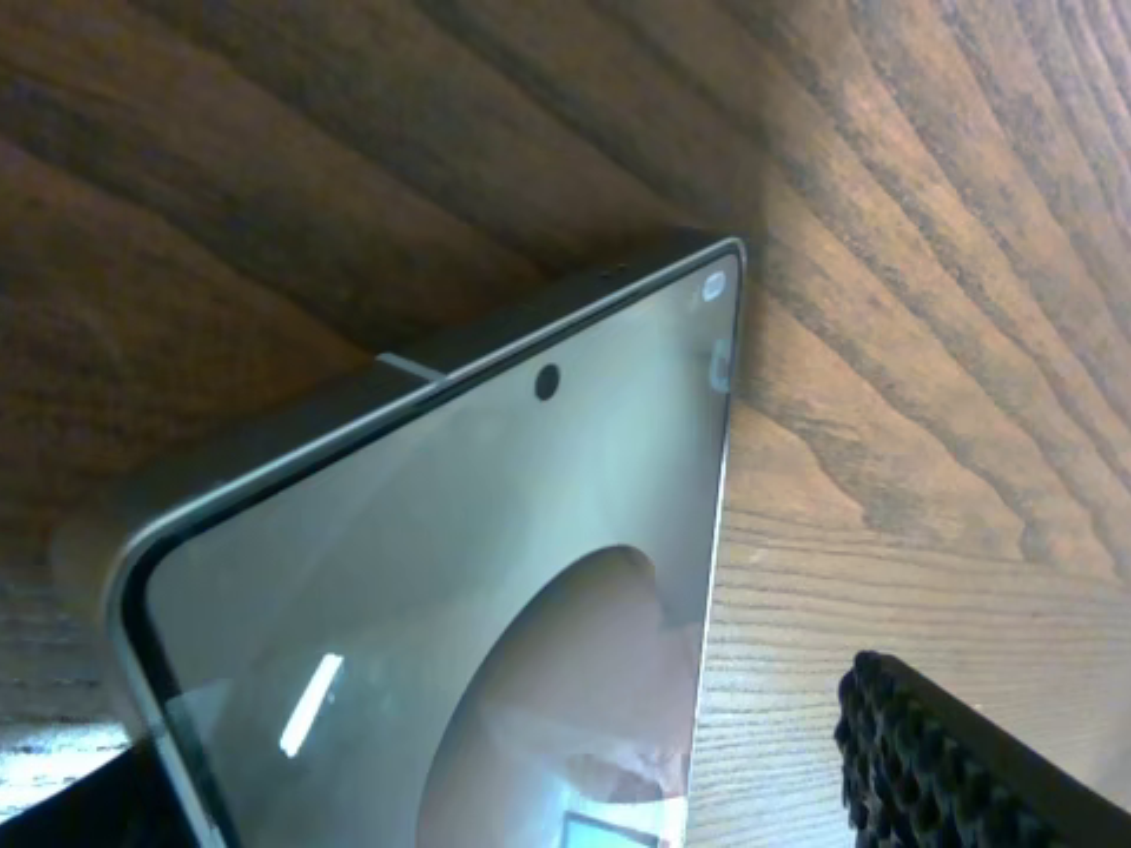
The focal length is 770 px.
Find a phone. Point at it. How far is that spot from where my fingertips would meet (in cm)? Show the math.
Where the fingertips would meet: at (578, 695), depth ~ 9.5 cm
Phone: at (387, 587), depth ~ 7.2 cm
Ahead = object depth - fingertip depth = 7.2 - 9.5 = -2.3 cm
Right of the fingertips ~ -1.8 cm
Down from the fingertips ~ -1.8 cm
Distance = sqrt(ahead**2 + right**2 + down**2) = sqrt((-2.3)**2 + (-1.8)**2 + (-1.8)**2) = 3.4 cm
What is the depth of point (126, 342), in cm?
6.9
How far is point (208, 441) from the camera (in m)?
0.07
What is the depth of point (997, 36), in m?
0.12
